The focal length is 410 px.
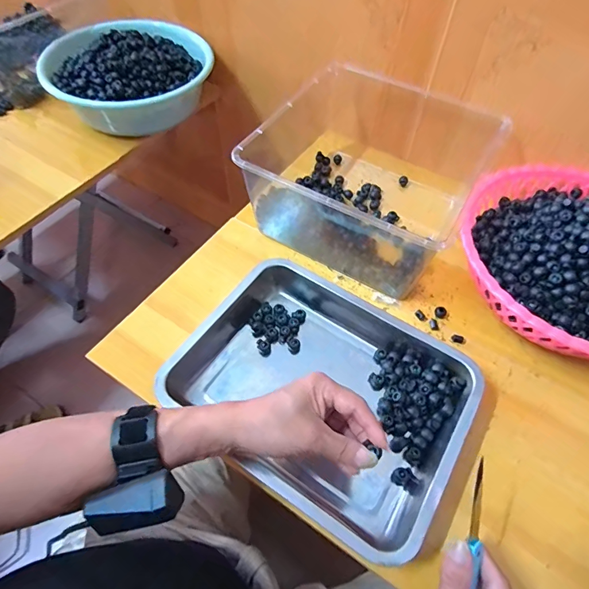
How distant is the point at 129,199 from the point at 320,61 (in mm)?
775

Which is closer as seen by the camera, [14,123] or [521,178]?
[521,178]

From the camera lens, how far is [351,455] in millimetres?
351

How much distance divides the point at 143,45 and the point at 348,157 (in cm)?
42.5

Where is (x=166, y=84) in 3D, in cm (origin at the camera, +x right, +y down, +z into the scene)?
(-22.8, -37.3, 72.6)

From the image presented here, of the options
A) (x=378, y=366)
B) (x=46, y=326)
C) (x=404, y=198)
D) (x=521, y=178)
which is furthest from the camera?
(x=46, y=326)

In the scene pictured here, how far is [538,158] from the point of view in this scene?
1.989 ft

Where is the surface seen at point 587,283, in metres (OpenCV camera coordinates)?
(0.336, -0.012, 0.468)

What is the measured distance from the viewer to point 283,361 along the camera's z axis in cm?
51.7

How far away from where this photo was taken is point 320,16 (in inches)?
26.20

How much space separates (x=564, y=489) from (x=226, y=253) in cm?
50.8

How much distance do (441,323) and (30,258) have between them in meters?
1.107

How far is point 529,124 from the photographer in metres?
0.592

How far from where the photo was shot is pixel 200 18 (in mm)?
814

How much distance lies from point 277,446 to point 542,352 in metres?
0.396

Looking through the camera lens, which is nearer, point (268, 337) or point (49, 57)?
point (268, 337)

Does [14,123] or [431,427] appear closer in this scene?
[431,427]

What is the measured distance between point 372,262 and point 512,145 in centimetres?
28.5

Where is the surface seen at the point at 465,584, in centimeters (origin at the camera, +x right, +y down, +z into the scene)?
(13.7, 23.1, 32.6)

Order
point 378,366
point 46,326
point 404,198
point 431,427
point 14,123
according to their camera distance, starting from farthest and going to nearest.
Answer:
point 46,326 → point 14,123 → point 404,198 → point 378,366 → point 431,427

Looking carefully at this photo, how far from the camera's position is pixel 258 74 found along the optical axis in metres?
0.761

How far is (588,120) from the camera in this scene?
0.552m

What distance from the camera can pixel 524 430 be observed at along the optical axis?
1.556 feet
